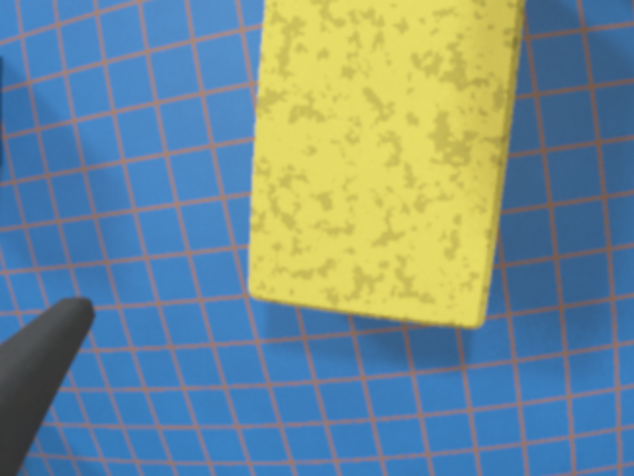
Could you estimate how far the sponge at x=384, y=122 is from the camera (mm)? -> About 147 mm.
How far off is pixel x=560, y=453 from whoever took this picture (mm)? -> It's about 193 mm away.
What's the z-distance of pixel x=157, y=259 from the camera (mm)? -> About 203 mm.
